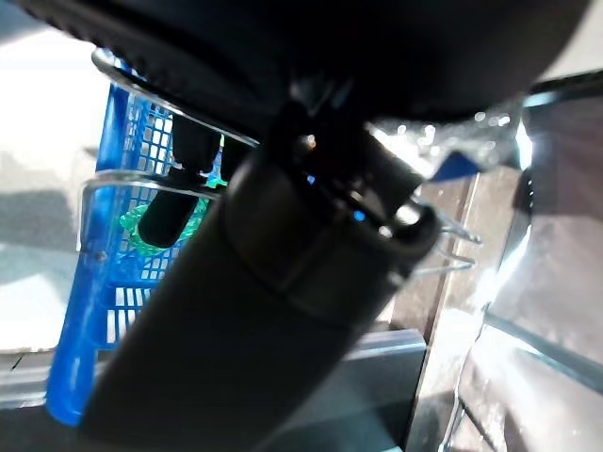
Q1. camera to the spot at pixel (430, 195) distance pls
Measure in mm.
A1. Around 659 mm.

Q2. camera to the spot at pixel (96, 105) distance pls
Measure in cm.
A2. Around 40 cm.

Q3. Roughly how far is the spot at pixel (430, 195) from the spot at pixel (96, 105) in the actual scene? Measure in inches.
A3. Around 26 in.

